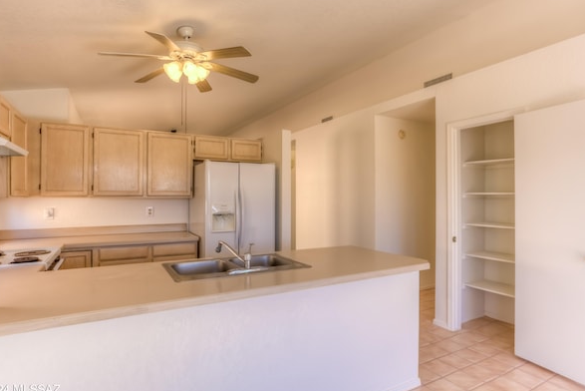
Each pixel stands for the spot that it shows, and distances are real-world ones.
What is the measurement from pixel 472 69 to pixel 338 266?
2.43m

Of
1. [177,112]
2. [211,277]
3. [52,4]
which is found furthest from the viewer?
[177,112]

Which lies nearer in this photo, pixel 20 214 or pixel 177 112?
pixel 20 214

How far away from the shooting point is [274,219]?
151 inches

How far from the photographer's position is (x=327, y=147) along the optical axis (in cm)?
483

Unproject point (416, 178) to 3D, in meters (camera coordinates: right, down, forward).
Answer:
(1.64, -0.23, 4.29)

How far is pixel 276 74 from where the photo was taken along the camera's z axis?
163 inches

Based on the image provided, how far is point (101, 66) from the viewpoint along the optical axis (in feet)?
10.4

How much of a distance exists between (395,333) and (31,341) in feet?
6.39

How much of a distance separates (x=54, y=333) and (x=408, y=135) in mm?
4046

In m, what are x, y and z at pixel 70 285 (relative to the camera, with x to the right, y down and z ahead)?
(-1.08, 0.44, 1.56)

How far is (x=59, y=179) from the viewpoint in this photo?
3.33 meters

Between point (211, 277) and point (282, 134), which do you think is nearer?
point (211, 277)

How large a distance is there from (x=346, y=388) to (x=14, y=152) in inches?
105

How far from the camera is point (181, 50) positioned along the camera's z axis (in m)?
2.43

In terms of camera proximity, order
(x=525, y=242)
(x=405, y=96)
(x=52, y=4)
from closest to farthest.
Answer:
1. (x=52, y=4)
2. (x=525, y=242)
3. (x=405, y=96)

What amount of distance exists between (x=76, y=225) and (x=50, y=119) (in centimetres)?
121

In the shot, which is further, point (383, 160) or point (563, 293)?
point (383, 160)

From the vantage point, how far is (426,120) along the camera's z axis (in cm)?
424

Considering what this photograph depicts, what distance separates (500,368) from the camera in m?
2.47

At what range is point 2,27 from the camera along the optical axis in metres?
2.24

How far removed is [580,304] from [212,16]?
3384 mm

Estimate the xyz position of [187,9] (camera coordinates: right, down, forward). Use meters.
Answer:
(-0.79, -1.40, 2.44)
